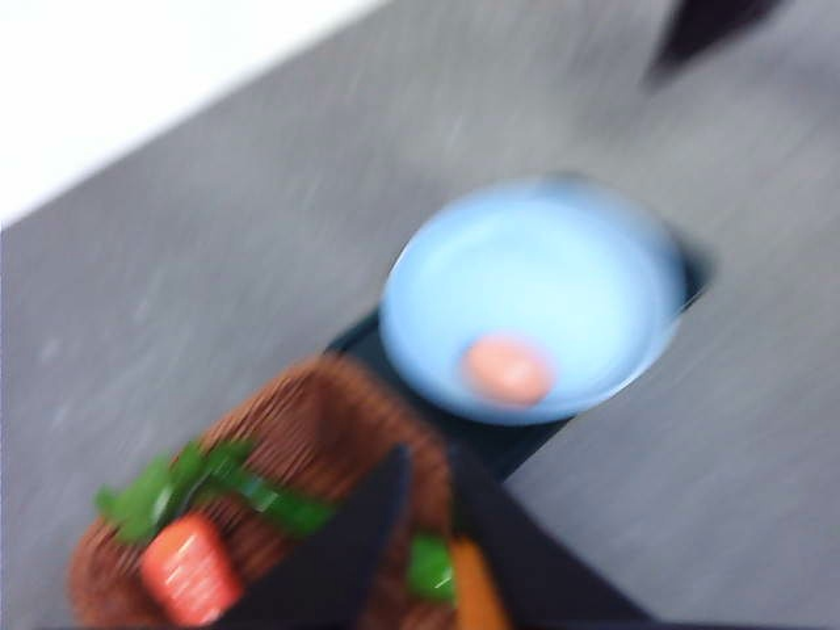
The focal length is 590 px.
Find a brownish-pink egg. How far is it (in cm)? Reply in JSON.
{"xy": [508, 370], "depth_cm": 38.6}
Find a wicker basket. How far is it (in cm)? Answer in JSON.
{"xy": [322, 423], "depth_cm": 39.6}
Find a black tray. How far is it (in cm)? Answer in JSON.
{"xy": [503, 446], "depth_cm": 39.2}
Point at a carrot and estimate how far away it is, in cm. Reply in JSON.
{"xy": [188, 574], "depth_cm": 31.4}
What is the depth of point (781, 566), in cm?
33.1
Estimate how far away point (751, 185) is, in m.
0.494
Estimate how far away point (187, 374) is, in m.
0.469
